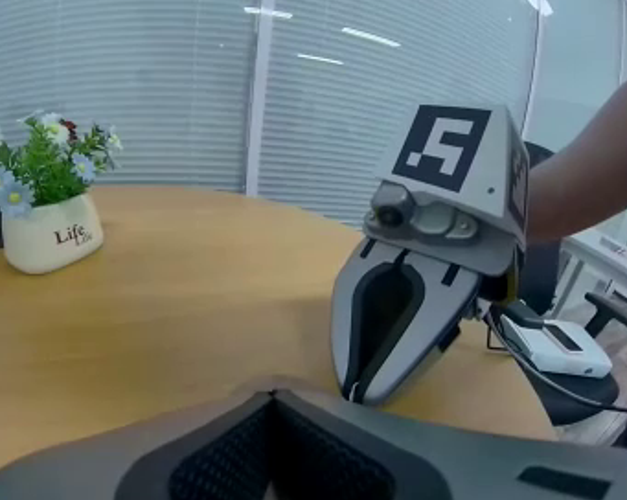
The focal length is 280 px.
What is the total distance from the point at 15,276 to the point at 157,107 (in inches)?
22.96

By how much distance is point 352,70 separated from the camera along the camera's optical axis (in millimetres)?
736

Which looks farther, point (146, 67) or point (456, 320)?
point (146, 67)

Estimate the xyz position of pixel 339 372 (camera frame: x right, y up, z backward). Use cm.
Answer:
(1.8, -7.8, -16.9)

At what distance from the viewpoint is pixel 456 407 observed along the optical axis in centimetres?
19.4

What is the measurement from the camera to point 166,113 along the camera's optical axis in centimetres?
63.2

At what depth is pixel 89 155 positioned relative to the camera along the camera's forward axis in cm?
24.3

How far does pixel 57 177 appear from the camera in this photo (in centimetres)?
21.8

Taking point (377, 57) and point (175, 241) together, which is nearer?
point (175, 241)

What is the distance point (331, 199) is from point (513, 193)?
2.492 feet

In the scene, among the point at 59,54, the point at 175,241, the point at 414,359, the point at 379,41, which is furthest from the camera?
the point at 379,41

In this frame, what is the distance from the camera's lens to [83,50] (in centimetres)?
48.3

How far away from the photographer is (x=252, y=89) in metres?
0.669

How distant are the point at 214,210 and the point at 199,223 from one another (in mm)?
82

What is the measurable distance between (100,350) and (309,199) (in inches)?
29.33

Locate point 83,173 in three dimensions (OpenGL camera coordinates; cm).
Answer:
(-23.7, 8.4, -22.7)

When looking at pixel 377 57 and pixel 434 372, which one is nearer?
pixel 434 372

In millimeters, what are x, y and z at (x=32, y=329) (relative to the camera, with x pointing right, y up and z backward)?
(-243, -70, -163)

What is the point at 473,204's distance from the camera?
14.0cm

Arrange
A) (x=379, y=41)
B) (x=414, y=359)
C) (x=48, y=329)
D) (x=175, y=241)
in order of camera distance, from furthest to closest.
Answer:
(x=379, y=41)
(x=175, y=241)
(x=48, y=329)
(x=414, y=359)

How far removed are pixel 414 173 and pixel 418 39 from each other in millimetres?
890

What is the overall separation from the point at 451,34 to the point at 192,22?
2.659 ft

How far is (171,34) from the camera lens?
552 mm
